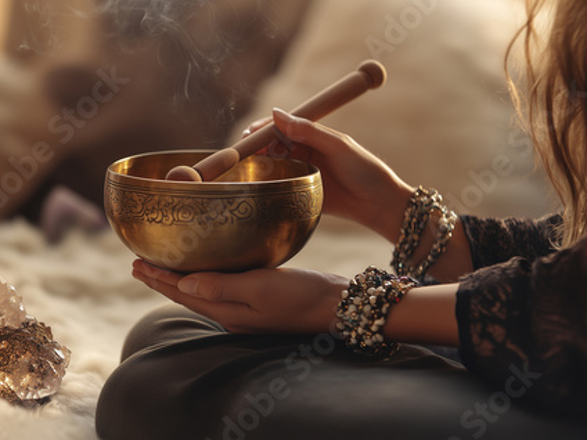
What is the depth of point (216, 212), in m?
1.23
